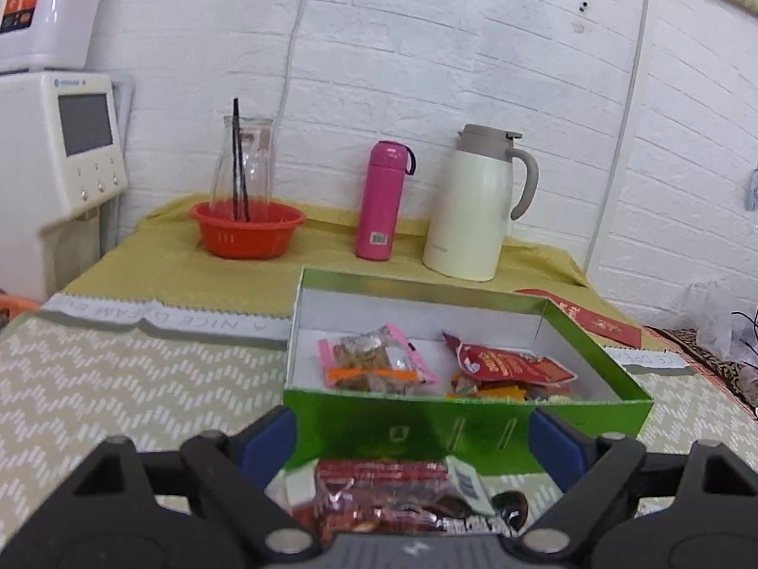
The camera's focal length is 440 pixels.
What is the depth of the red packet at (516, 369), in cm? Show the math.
Actual span ~ 11.1 cm
Endpoints: (456, 355), (569, 382)
Span in pixels = sqrt((569 - 456)**2 + (382 - 355)**2) = 116 px
Depth = focal length * actual span / span in pixels = 440 * 11.1 / 116 = 42.1 cm
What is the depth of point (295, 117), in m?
0.693
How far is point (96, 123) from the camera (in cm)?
52.2
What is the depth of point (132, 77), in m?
0.586
